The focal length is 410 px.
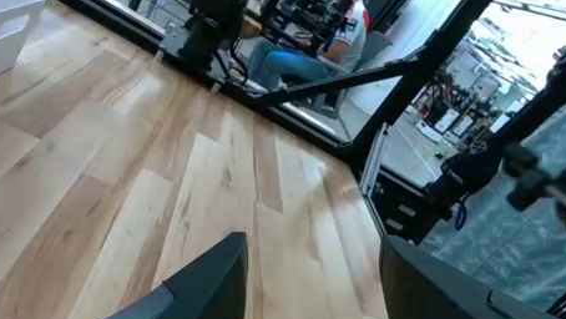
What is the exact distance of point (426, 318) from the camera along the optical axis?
0.08 m

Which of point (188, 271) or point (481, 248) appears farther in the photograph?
point (481, 248)

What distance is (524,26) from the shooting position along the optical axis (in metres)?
3.92

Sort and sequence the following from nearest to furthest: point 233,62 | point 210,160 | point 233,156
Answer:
1. point 210,160
2. point 233,156
3. point 233,62

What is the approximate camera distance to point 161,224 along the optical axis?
0.36 metres

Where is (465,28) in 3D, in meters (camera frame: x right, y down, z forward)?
(0.321, -0.230, 0.718)

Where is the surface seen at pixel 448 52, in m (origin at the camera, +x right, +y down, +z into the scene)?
(0.297, -0.191, 0.735)

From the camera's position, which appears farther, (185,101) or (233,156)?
(185,101)

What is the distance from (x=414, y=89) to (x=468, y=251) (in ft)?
7.02

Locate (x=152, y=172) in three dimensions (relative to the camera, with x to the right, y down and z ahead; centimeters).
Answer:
(-13.5, 1.4, 42.0)

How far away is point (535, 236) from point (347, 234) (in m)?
2.17

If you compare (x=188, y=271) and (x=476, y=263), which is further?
(x=476, y=263)

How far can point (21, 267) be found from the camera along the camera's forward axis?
0.25 m

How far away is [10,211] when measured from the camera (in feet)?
0.93

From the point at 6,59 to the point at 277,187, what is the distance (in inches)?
13.26

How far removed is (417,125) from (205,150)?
426.3 centimetres

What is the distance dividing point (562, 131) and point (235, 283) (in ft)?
8.65

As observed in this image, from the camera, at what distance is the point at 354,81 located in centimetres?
73.2

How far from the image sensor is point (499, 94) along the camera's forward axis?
13.288ft

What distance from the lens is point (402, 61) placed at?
735mm

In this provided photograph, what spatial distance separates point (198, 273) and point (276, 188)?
0.48m

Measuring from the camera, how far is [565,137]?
2.19m

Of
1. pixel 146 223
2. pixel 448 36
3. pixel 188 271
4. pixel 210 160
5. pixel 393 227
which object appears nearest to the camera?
pixel 188 271
